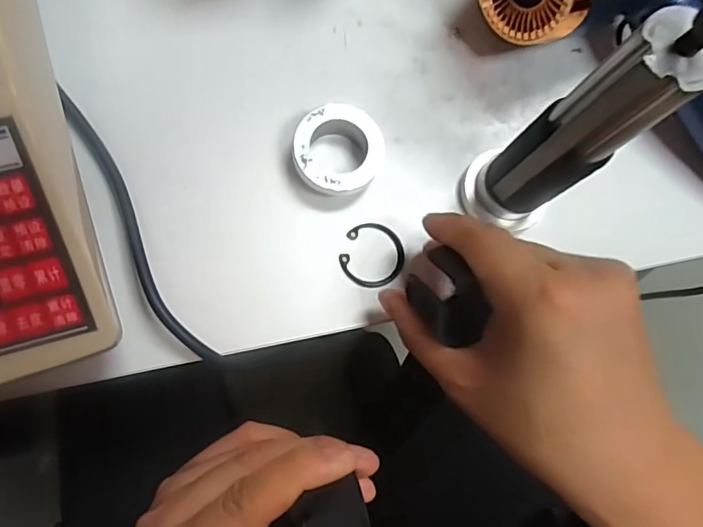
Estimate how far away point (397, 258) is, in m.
0.284
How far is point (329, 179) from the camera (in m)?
0.275
